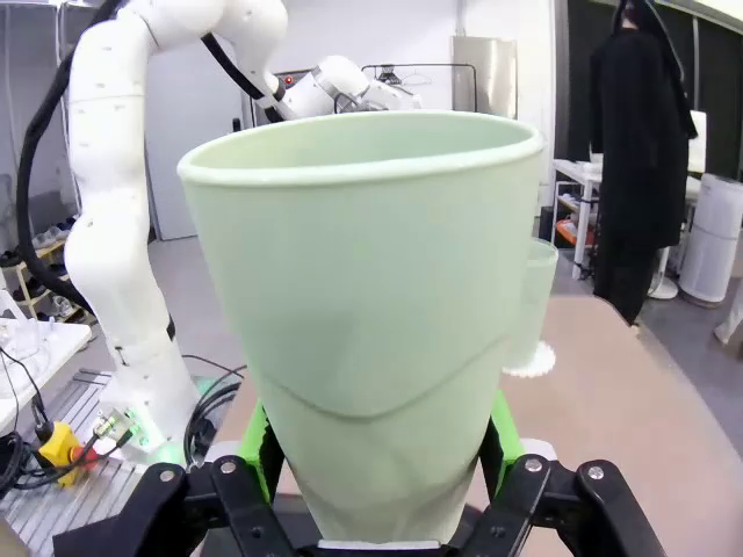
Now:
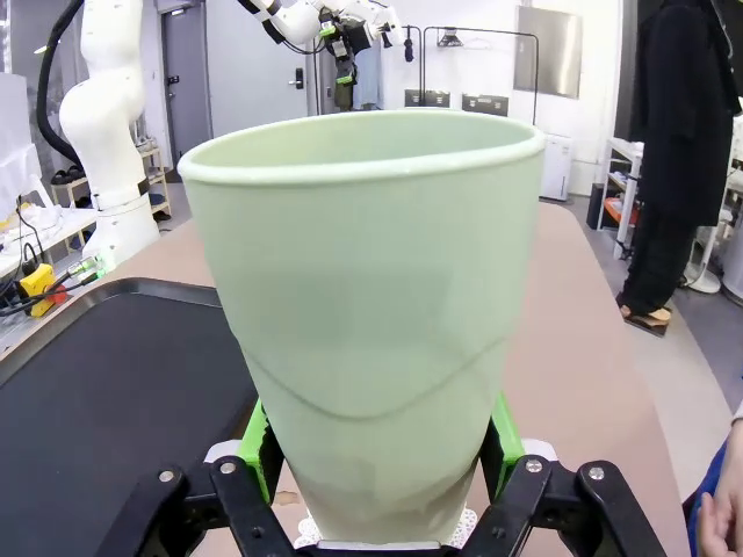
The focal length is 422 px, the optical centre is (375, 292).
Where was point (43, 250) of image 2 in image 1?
[39, 390]
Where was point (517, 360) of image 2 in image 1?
[661, 497]
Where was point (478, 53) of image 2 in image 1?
[418, 89]
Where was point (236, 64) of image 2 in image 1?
[169, 118]
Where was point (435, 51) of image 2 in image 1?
[377, 90]
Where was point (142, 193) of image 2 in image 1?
[171, 337]
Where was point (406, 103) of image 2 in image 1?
hidden
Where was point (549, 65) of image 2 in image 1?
[487, 94]
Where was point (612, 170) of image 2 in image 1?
[560, 192]
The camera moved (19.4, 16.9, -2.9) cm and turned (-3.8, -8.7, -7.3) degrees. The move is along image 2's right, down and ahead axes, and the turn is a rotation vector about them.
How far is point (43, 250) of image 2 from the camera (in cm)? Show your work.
Match in image 1: (39, 390)
Lens distortion: too large to triangulate
Depth by eye ≈ 76.5 cm
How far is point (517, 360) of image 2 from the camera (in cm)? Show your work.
Match in image 1: (661, 497)
Lens distortion: too large to triangulate
Depth by eye ≈ 31.4 cm
